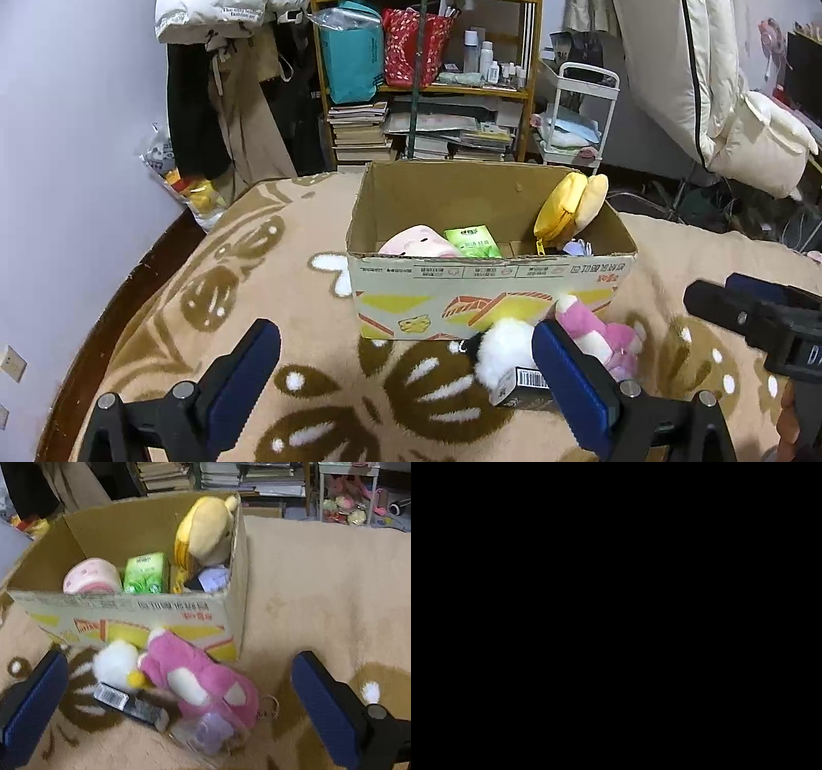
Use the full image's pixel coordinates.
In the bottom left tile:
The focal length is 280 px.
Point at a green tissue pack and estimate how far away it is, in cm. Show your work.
Pixel: (146, 572)
Edges: (123, 573), (168, 572)
Size in pixels = sqrt((168 - 123)^2 + (573 - 572)^2) = 45 px
Actual size ≈ 6.0 cm
Depth = focal length * actual size / size in pixels = 280 * 6.0 / 45 = 37.3 cm
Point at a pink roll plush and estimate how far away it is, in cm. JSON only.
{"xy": [90, 576], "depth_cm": 31.9}
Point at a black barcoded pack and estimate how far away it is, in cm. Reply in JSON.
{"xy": [132, 702], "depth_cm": 22.2}
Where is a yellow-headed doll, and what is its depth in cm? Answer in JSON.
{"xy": [208, 535], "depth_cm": 23.7}
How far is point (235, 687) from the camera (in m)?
0.20
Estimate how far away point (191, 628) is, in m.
0.23
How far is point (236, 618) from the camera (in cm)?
23.9
